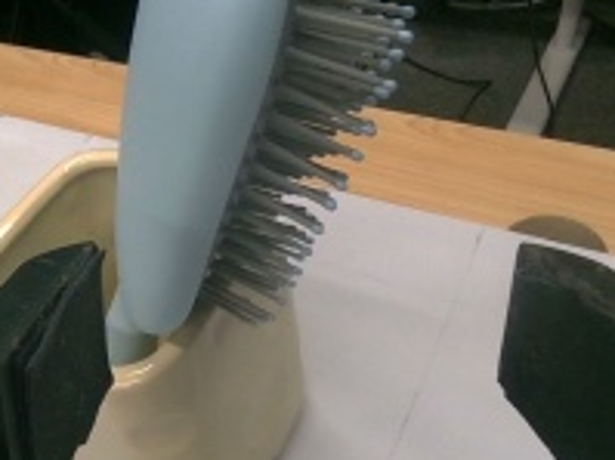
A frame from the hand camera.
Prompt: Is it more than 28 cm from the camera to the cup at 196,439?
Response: no

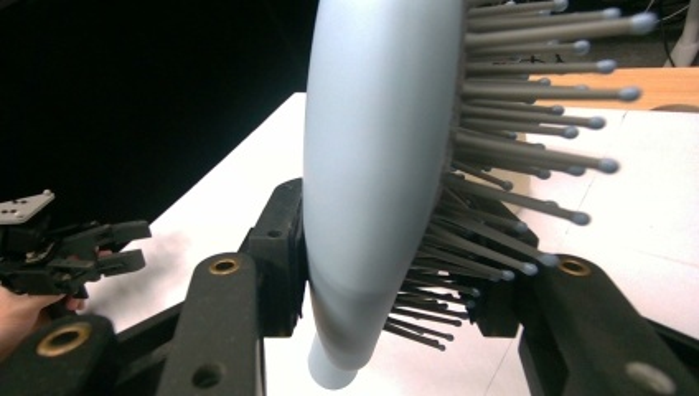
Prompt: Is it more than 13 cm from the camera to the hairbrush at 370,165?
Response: no

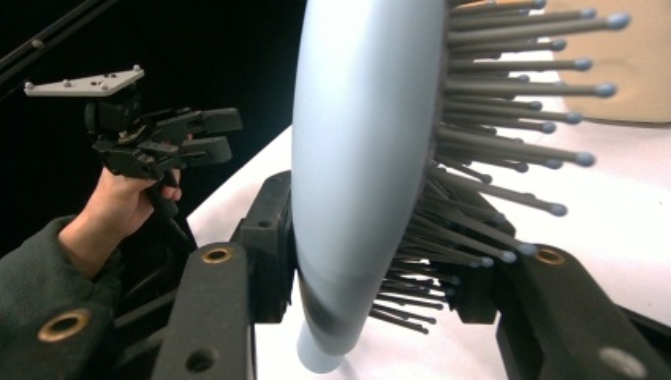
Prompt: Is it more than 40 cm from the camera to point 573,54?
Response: no

